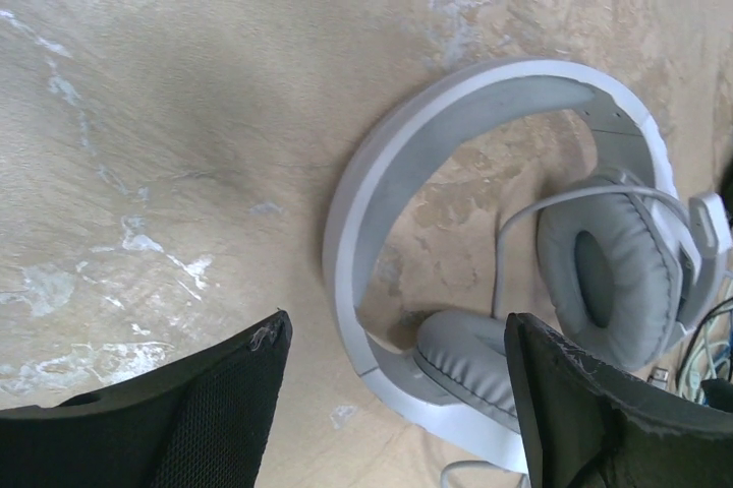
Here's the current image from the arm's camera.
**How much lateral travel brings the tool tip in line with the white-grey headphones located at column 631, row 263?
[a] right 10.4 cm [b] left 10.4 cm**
a

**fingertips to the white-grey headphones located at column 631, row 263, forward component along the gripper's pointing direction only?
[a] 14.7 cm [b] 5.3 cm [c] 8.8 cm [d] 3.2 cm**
b

